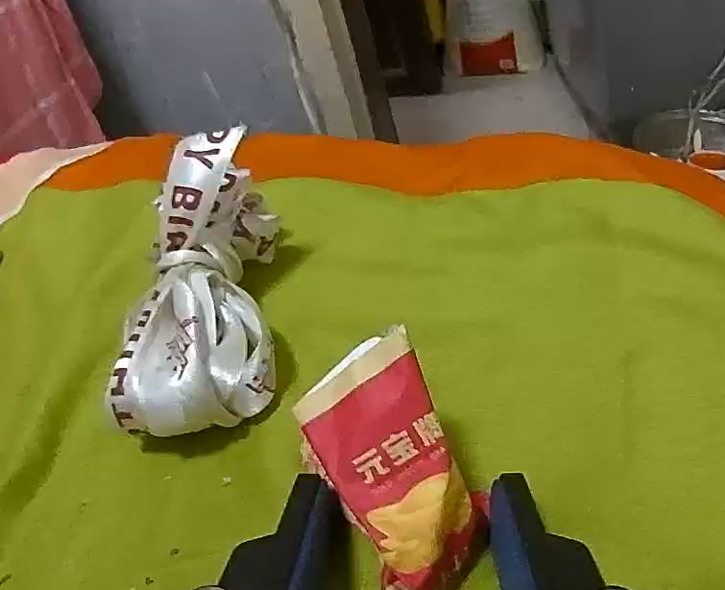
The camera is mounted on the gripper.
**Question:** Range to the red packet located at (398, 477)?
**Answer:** It's about 10.2 cm away.

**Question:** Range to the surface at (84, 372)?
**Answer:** It's about 17.1 cm away.

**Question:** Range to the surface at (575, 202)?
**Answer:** It's about 18.2 cm away.

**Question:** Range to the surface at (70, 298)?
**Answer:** It's about 19.6 cm away.

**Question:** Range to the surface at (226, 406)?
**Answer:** It's about 13.6 cm away.

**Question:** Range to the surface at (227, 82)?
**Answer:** It's about 61.8 cm away.

